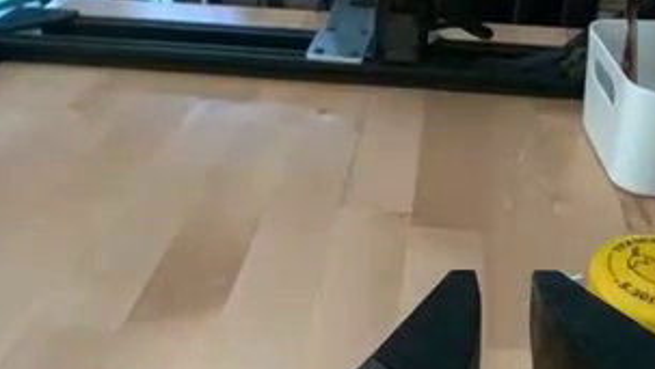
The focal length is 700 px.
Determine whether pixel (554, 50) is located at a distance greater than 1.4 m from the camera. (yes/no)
No
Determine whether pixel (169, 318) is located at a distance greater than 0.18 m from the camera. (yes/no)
Yes
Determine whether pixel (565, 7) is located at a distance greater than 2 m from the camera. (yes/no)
No
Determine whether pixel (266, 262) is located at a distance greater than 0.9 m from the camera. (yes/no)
No
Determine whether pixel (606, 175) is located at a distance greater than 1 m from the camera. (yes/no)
No
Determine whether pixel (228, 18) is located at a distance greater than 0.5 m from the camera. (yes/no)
Yes
